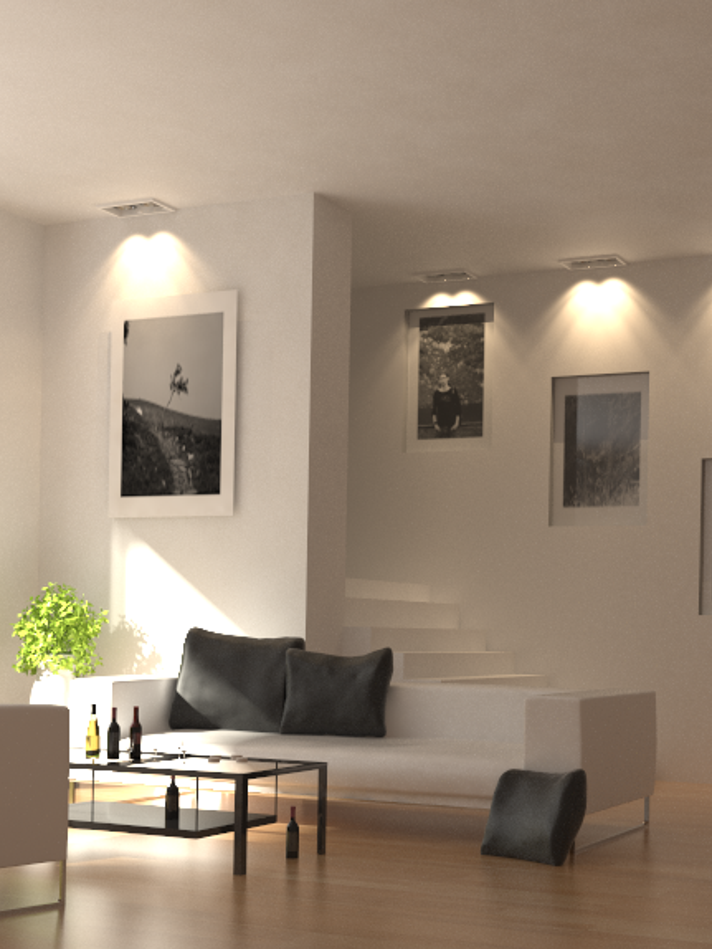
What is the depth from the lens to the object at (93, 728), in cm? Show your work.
Edge pixels: (92, 703), (92, 759)
Physical size across the view ≈ 25.7 cm
Size in the image = 759 - 703 = 56 px
Focal length ≈ 1460 px
Depth = focal length × physical size / size in the image = 1460 × 25.7 / 56 = 670.0 cm
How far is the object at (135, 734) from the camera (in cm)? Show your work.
Edge pixels: (137, 706), (134, 761)
Physical size across the view ≈ 25.9 cm
Size in the image = √((137 - 134)² + (761 - 706)²) = 55 px
Depth = focal length × physical size / size in the image = 1460 × 25.9 / 55 = 687.5 cm
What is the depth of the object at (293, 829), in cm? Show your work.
Edge pixels: (292, 805), (291, 860)
Physical size across the view ≈ 24.8 cm
Size in the image = √((292 - 291)² + (860 - 805)²) = 55 px
Depth = focal length × physical size / size in the image = 1460 × 24.8 / 55 = 658.3 cm
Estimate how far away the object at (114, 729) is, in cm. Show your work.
Edge pixels: (114, 706), (114, 759)
Physical size across the view ≈ 24.5 cm
Size in the image = 759 - 706 = 53 px
Depth = focal length × physical size / size in the image = 1460 × 24.5 / 53 = 674.9 cm
